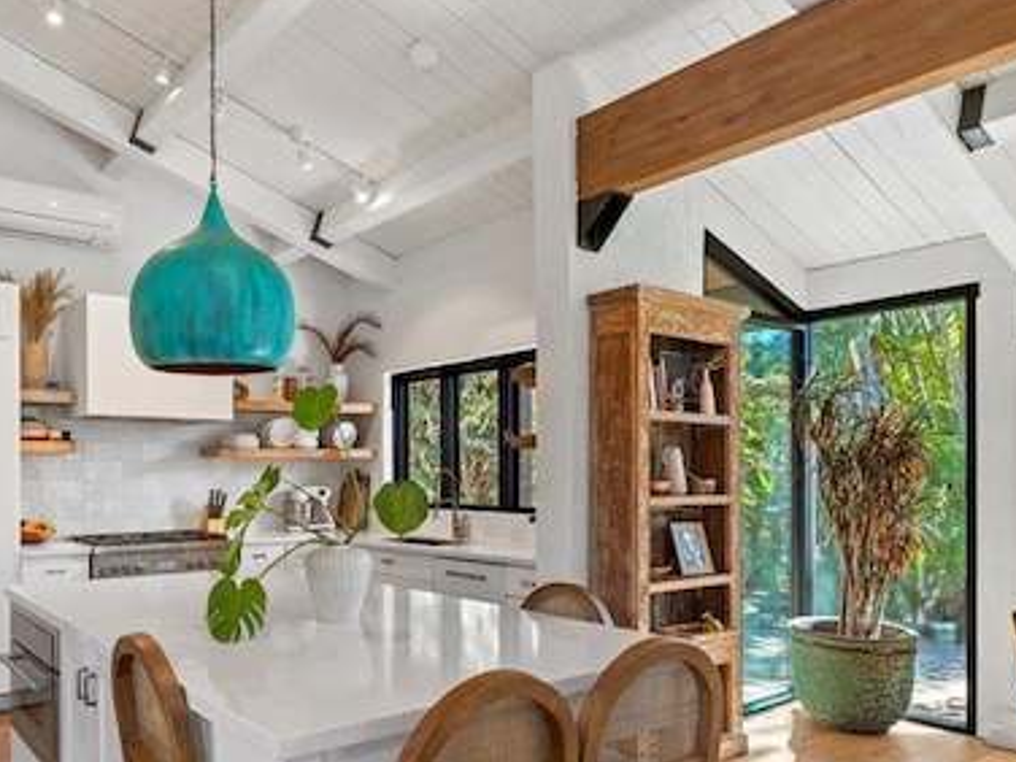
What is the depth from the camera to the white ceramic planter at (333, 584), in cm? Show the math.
Edge pixels: (338, 544), (338, 624)
True size parallel to the image plane ≈ 21.3 cm
Apparent size = 624 - 544 = 80 px
Focal length ≈ 860 px
Depth = focal length * true size / apparent size = 860 * 21.3 / 80 = 229.0 cm
